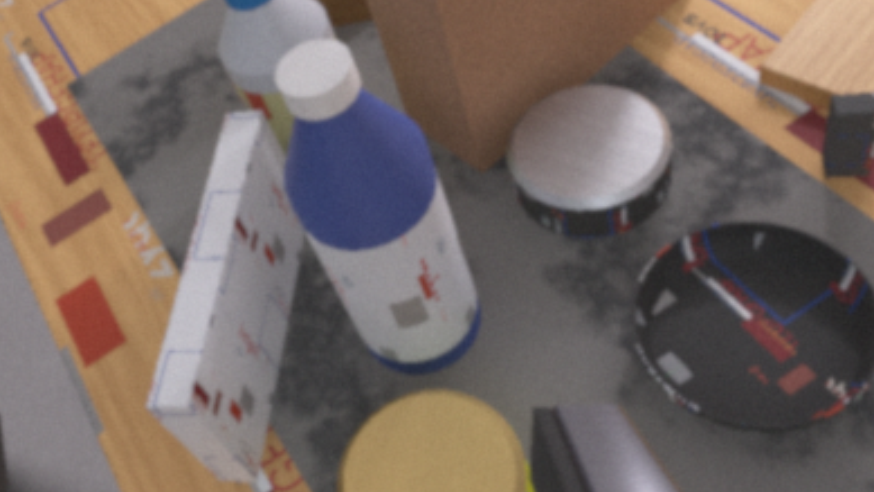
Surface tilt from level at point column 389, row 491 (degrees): 0
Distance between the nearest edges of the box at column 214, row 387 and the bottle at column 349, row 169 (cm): 4.4
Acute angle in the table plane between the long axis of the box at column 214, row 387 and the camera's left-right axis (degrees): 85
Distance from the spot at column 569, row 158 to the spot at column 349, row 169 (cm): 17.1
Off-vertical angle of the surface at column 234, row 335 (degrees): 0
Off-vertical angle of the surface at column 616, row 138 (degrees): 90
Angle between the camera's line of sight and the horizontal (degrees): 54
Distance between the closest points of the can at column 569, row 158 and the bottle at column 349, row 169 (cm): 5.0
